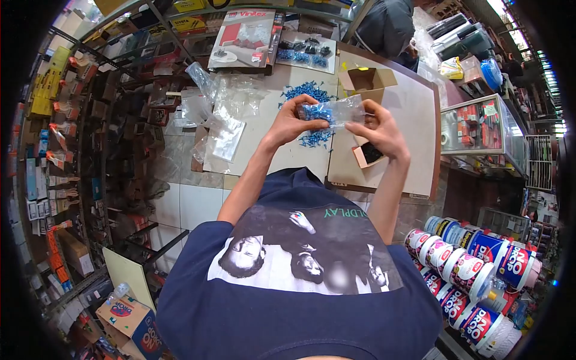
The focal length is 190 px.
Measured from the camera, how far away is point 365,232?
0.938 feet

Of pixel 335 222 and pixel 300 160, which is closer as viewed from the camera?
pixel 335 222

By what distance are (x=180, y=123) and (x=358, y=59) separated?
4.336ft

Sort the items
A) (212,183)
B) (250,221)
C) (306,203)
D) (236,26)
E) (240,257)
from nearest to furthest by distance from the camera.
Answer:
(240,257), (250,221), (306,203), (236,26), (212,183)

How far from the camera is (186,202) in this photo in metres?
1.405

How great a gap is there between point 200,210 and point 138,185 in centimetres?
67.3

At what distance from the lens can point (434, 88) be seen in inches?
28.71

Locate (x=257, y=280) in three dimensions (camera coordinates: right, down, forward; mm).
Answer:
(-37, 113, 183)

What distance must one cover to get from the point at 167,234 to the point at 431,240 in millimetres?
2511

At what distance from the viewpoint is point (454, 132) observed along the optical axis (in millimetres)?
981

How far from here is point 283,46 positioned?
2.023ft

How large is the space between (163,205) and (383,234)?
1748mm

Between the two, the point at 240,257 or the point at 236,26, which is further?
the point at 236,26

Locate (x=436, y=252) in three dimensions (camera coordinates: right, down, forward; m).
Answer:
(1.306, 0.650, 1.146)

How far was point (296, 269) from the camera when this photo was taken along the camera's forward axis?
0.204 m

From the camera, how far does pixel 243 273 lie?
191 millimetres

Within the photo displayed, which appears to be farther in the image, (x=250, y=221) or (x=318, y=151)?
(x=318, y=151)

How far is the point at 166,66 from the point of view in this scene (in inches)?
38.72

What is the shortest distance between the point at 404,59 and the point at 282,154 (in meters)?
1.229

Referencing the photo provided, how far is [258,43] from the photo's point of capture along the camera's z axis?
0.526 m

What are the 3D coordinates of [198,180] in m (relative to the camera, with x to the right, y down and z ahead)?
(-0.740, 0.012, 1.370)

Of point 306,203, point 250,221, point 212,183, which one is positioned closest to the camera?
point 250,221

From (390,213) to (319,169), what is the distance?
382 millimetres
